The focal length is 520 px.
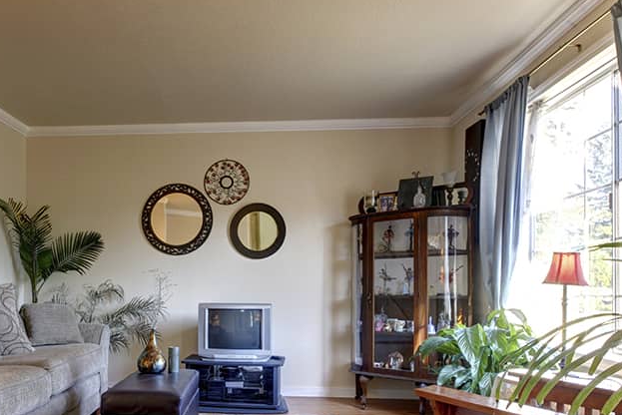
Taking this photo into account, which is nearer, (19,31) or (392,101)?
(19,31)

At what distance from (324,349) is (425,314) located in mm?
949

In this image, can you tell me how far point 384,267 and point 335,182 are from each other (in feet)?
2.96

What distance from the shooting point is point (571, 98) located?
340cm

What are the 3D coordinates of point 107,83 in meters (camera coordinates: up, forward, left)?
(0.87, 3.58, 1.43)

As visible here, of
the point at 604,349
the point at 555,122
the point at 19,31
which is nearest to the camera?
the point at 604,349

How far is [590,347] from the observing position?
3.12 metres

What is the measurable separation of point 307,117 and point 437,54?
1.31 m

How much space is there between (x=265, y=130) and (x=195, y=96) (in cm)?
87

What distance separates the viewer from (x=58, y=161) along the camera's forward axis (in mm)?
4465

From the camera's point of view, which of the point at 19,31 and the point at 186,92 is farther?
the point at 186,92

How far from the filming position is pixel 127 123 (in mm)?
4464

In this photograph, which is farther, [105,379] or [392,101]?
[392,101]

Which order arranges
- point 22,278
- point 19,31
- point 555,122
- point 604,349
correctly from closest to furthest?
point 604,349
point 19,31
point 555,122
point 22,278

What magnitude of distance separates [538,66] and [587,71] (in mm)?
326

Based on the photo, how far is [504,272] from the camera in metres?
3.53

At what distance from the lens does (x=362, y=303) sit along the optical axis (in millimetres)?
4283

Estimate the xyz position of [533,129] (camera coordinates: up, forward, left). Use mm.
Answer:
(448, 3663, -1307)

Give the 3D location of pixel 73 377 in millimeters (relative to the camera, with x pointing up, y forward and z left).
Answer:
(-1012, 2822, 1418)

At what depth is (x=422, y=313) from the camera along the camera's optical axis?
13.1 feet

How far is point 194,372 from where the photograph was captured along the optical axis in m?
2.96

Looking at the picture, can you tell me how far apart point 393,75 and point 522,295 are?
1662 mm

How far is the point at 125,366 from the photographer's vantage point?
4256 millimetres
